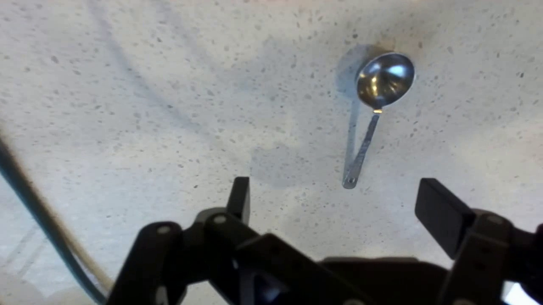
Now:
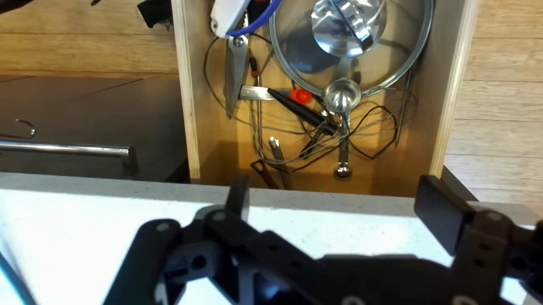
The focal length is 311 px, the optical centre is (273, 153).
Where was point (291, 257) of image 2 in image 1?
on the gripper
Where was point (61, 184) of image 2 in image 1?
out of view
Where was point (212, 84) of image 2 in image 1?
out of view
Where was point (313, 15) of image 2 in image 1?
out of view
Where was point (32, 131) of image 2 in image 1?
out of view
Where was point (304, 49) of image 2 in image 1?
out of view
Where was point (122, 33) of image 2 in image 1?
out of view
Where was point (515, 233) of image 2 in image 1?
on the gripper
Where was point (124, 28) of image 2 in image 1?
out of view
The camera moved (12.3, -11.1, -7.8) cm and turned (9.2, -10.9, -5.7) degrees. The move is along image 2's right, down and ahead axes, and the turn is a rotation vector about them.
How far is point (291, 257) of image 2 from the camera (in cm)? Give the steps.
In image 1: it moves with the camera, so can't triangulate
Depth by eye: about 8.7 cm
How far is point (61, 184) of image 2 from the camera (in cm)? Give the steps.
In image 1: out of view, so can't triangulate
Depth by eye: about 30.1 cm
